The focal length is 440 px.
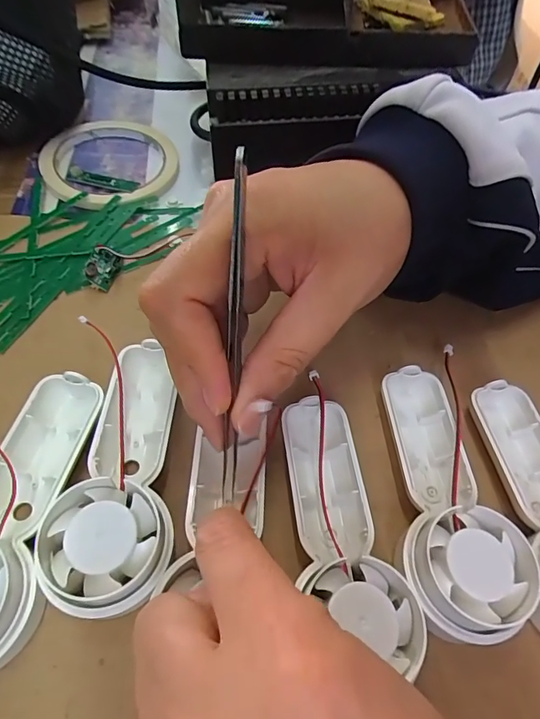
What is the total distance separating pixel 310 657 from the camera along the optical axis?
0.094 metres

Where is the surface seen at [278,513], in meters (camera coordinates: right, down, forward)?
(0.004, 0.065, 0.186)

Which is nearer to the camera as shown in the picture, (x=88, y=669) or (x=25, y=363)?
(x=88, y=669)

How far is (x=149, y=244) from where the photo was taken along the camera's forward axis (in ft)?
0.889

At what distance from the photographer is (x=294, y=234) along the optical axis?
0.465 ft

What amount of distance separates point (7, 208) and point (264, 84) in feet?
0.607

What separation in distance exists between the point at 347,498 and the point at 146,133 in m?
0.303

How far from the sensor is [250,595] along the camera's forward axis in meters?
0.108

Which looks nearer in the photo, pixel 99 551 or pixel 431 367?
pixel 99 551

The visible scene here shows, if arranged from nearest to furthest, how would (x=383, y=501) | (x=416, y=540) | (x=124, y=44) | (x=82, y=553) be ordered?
1. (x=82, y=553)
2. (x=416, y=540)
3. (x=383, y=501)
4. (x=124, y=44)

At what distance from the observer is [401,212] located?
0.527 ft

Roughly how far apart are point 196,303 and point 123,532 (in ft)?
0.286

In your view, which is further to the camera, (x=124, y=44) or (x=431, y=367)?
(x=124, y=44)

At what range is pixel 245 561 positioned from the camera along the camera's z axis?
0.117 metres

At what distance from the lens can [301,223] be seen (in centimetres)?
14.3

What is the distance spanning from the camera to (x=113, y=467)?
0.188 metres

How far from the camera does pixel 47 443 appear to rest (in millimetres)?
191

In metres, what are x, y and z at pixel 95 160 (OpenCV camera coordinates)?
(-0.128, -0.146, 0.324)

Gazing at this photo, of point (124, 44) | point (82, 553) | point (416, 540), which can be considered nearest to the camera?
point (82, 553)

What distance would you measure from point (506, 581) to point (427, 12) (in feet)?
0.915

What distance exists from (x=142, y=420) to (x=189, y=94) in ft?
0.835

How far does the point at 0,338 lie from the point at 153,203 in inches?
5.17

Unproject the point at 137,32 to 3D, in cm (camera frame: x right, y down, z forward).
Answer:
(-13.4, -33.0, 44.7)
